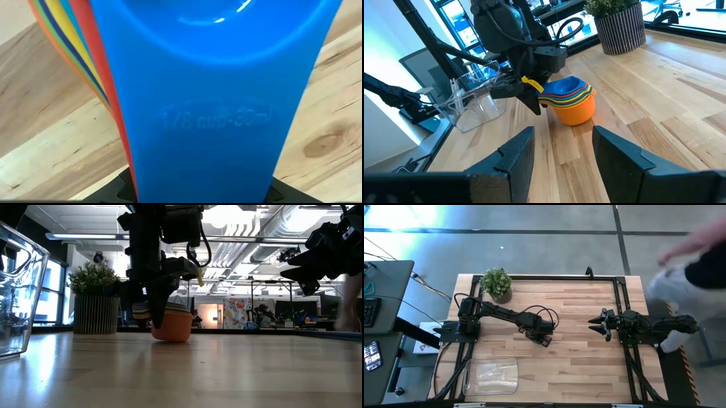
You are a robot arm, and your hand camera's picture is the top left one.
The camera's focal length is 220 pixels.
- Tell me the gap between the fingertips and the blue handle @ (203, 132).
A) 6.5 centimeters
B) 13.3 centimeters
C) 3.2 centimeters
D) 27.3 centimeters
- A) 6.5 centimeters
